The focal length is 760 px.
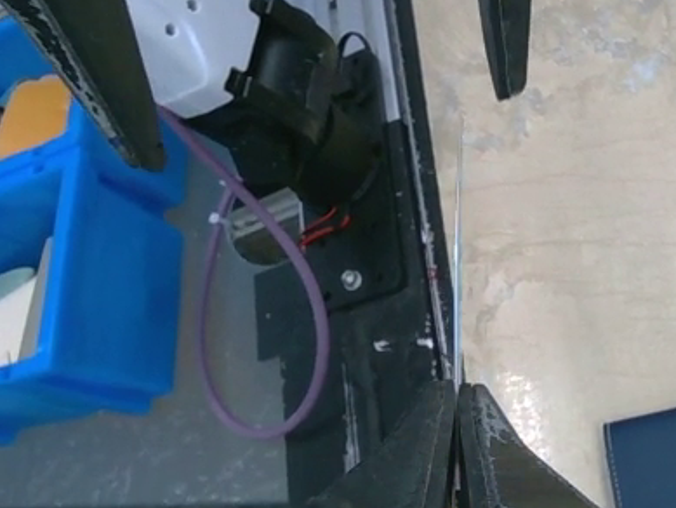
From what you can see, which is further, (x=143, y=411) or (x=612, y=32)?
(x=143, y=411)

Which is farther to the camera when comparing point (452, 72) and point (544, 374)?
point (452, 72)

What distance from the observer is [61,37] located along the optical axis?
0.15 meters

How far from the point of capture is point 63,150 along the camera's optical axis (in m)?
0.53

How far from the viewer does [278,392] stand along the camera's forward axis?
1.666ft

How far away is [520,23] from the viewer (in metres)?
0.15

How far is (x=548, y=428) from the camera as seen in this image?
40.5 centimetres

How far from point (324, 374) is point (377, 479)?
0.38 metres

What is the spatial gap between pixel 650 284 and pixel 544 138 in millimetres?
124

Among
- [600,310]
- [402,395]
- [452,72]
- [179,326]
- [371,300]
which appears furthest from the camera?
[179,326]

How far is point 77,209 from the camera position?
0.51 m

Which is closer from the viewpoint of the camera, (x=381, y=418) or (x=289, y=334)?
(x=381, y=418)

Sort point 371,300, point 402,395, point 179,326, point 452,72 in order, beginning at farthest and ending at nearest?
1. point 179,326
2. point 452,72
3. point 371,300
4. point 402,395

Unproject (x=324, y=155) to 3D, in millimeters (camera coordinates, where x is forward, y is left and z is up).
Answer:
(484, 7, 61)

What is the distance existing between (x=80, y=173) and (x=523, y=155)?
11.28 inches

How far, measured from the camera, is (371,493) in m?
0.09

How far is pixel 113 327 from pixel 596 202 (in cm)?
32.3

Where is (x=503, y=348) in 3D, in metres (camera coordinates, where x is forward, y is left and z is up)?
(0.437, -0.098, -0.056)

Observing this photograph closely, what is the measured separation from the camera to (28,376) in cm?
47.2

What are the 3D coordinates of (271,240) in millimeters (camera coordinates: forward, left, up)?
(558, 45, 9)

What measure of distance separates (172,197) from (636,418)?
15.48 inches

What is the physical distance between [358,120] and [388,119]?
0.02 meters

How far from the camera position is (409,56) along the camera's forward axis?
56.4cm
